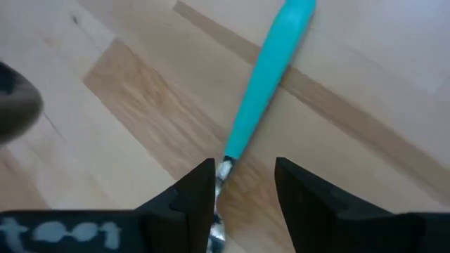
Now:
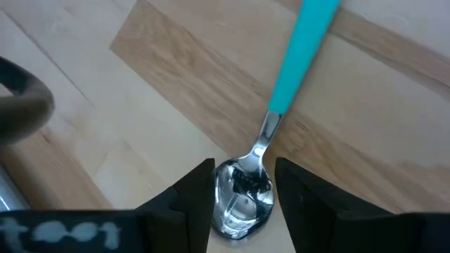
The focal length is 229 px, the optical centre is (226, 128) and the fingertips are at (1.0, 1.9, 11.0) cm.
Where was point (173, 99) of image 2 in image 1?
[139, 136]
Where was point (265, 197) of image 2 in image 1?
[218, 234]
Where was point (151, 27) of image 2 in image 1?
[124, 66]
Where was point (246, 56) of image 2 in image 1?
[209, 101]
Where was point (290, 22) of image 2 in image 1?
[248, 73]
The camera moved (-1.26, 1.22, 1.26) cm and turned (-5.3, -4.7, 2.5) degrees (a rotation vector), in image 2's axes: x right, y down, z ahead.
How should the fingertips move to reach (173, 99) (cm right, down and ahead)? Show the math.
In image 1: (139, 136)
Lens distortion: small
Without the rotation = (139, 136) rotated by (5.3, 4.7, -2.5) degrees = (160, 118)
Shift in y = 118 - 99 = 19 px
Pixels from centre = 118 - 128 = -10 px
Depth = (focal length × move down - pixels from centre × move ahead) / shift = (229 × 1.22 - (-10) × 1.26) / 19 = (279.38 - (-12.6)) / 19 = 291.98 / 19 = 15.4 cm
Right of the camera = (x - centre x) × depth / focal length = (173 - 226) × 15.4 / 229 = -3.6 cm
Down from the camera = (y - centre y) × depth / focal length = (99 - 128) × 15.4 / 229 = -2.0 cm
From the fingertips = (right, down, depth) - fingertips = (-3.6, -2.0, 15.4) - (1.0, 1.9, 11.0) = (-4.6, -3.9, 4.4) cm
Between the fingers? no
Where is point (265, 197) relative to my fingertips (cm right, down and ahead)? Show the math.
In image 1: (218, 234)
Lens distortion: small
Without the rotation = (218, 234) rotated by (5.3, 4.7, -2.5) degrees = (241, 209)
Shift in x = 241 - 265 = -24 px
Pixels from centre = 241 - 226 = 15 px
Depth = (focal length × move right - pixels from centre × move ahead) / shift = (229 × (-1.26) - 15 × 1.26) / (-24) = (-288.54 - 18.9) / (-24) = -307.44 / (-24) = 12.8 cm
Right of the camera = (x - centre x) × depth / focal length = (265 - 226) × 12.8 / 229 = 2.2 cm
Down from the camera = (y - centre y) × depth / focal length = (197 - 128) × 12.8 / 229 = 3.9 cm
From the fingertips = (right, down, depth) - fingertips = (2.2, 3.9, 12.8) - (1.0, 1.9, 11.0) = (1.2, 2.0, 1.8) cm
Between the fingers? no
